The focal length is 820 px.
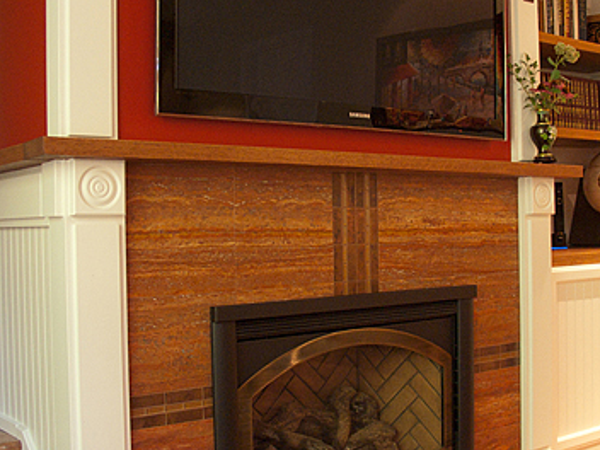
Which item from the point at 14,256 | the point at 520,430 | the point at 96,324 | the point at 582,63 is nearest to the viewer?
the point at 96,324

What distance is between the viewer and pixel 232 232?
2212mm

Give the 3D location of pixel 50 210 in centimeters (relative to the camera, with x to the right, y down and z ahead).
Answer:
(-60, -3, 203)

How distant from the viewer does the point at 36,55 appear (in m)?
2.17

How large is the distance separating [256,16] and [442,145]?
81cm

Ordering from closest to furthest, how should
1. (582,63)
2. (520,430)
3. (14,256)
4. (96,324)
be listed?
(96,324) < (14,256) < (520,430) < (582,63)

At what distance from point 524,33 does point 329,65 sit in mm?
931

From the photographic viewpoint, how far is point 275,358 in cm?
226

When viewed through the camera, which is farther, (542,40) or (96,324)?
(542,40)

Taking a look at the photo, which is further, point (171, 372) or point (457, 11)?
point (457, 11)

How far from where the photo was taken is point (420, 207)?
2.58 meters

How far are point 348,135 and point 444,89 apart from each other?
0.40 metres

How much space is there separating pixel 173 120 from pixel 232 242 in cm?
36

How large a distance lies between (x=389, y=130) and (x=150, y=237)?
0.83 metres

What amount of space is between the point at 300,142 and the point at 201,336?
2.04 feet

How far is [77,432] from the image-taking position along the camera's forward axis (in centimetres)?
195

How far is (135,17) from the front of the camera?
2.08 m

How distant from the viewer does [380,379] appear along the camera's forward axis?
259 centimetres

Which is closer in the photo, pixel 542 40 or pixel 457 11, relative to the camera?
pixel 457 11

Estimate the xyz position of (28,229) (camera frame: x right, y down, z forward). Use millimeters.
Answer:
(-719, 13, 2239)

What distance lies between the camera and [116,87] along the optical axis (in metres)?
2.04

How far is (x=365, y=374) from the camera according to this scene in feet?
8.44

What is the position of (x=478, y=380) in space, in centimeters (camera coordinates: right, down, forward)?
(60, 53, 271)
